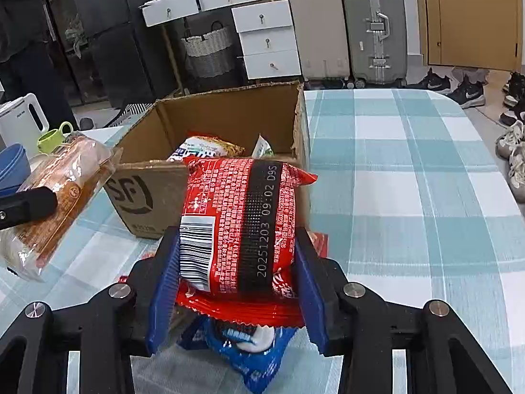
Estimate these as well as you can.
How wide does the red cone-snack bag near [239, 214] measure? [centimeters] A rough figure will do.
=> About 5 cm.
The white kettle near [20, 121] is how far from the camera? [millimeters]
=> About 924 mm.
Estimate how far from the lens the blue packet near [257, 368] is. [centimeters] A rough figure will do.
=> About 18 cm.
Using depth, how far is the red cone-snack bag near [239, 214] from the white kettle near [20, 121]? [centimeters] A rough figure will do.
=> About 118 cm.
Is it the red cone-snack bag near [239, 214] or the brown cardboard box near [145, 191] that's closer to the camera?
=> The red cone-snack bag.
